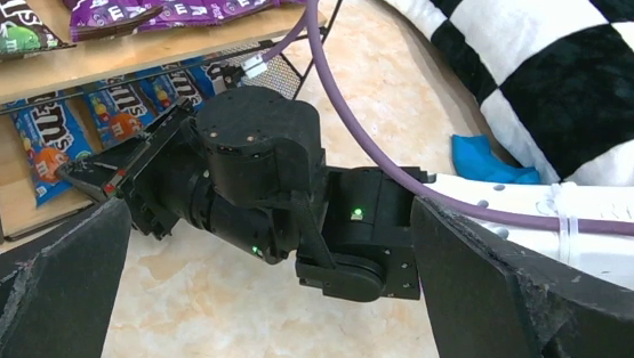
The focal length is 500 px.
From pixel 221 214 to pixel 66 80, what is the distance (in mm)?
131

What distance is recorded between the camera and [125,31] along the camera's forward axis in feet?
1.005

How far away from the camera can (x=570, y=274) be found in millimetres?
95

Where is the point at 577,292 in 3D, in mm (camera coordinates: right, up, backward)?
(41, -18, -84)

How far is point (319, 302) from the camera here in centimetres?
46.8

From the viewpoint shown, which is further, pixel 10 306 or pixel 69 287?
pixel 69 287

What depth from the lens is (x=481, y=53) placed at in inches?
27.07

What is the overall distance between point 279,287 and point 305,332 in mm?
45

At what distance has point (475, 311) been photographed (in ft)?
0.359

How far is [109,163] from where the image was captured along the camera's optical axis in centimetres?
38.4

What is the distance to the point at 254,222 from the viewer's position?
32.1 centimetres

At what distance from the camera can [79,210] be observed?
1.353ft

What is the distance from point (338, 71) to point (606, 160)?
0.329 metres

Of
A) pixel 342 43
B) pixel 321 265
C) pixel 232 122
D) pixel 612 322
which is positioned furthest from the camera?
pixel 342 43

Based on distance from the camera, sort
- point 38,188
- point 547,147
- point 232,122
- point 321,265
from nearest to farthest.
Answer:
point 232,122, point 321,265, point 38,188, point 547,147

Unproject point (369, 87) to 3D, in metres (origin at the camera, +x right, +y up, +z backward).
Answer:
(0.070, 0.127, -0.681)

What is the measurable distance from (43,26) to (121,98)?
18.5 cm

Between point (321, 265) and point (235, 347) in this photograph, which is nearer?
point (321, 265)

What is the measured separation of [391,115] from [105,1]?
0.435m

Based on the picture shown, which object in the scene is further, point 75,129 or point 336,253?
point 75,129

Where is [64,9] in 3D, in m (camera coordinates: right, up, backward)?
(-0.171, 0.114, -0.311)

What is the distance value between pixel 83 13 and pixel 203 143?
117 mm

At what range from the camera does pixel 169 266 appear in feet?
1.408
